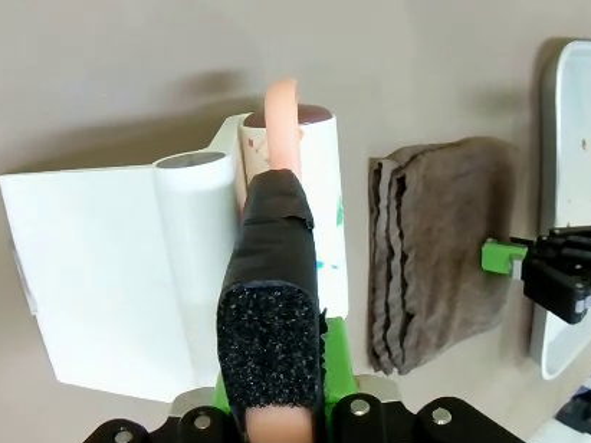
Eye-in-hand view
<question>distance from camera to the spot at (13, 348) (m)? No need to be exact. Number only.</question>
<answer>0.21</answer>
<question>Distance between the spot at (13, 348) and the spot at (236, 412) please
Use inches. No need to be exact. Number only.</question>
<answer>7</answer>
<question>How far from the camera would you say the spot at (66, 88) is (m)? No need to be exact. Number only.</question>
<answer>0.21</answer>
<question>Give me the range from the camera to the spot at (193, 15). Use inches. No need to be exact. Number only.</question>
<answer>9</answer>
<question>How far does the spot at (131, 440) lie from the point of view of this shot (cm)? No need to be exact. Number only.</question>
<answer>10</answer>
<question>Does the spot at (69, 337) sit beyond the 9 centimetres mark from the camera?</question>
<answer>yep</answer>
